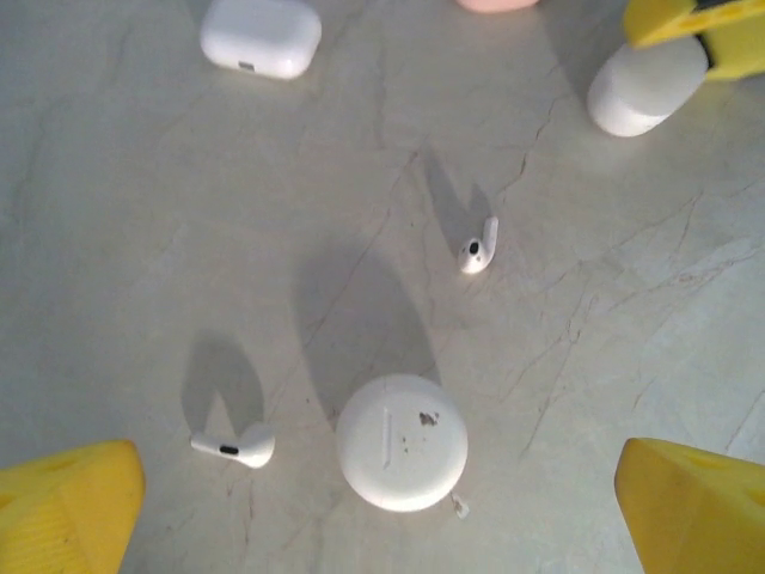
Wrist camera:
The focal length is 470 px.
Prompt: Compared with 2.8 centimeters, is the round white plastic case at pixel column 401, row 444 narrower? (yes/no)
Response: No.

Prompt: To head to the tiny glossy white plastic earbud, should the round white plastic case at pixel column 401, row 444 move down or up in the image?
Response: Up.

